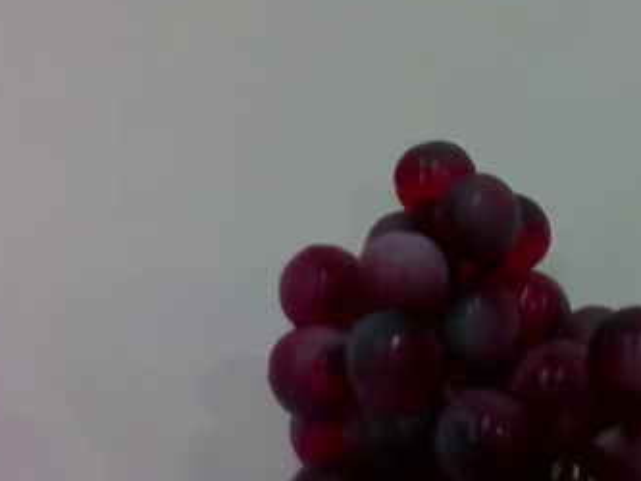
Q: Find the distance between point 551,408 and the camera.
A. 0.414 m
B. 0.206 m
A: B.
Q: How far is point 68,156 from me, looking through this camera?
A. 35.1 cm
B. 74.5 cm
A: A.
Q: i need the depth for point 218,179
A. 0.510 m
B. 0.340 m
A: B.
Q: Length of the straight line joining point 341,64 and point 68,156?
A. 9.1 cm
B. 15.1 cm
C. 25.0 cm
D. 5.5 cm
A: A.
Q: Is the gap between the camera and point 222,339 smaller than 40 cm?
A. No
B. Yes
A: B.
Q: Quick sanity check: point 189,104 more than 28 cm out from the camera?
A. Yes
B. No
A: A.
